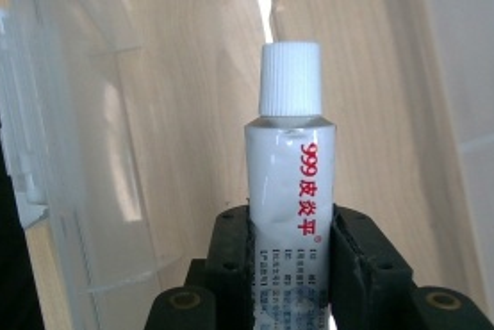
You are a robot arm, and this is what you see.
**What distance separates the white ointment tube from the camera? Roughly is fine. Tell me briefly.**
It's about 9 cm away.

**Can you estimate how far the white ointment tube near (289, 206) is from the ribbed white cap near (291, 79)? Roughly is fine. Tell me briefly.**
Best guess: 3 cm.

